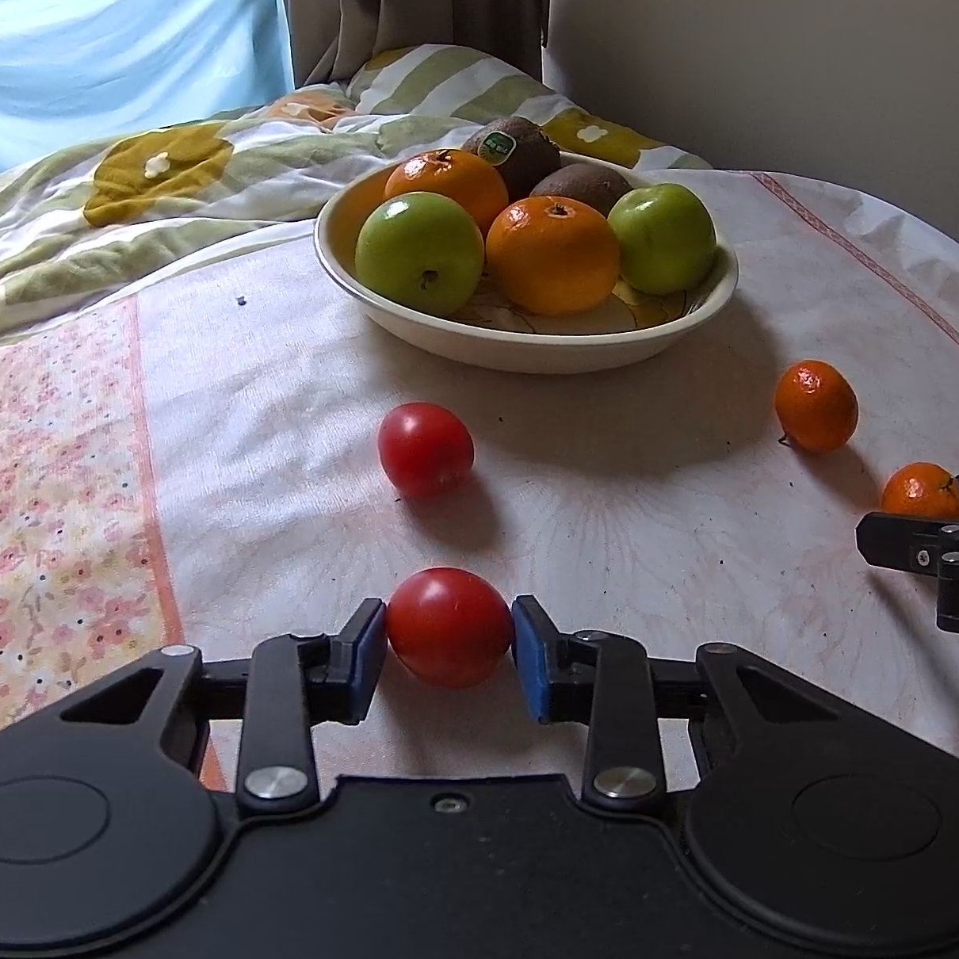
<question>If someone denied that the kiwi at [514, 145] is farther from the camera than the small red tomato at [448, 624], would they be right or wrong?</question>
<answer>wrong</answer>
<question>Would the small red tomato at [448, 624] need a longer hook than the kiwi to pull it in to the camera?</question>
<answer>no</answer>
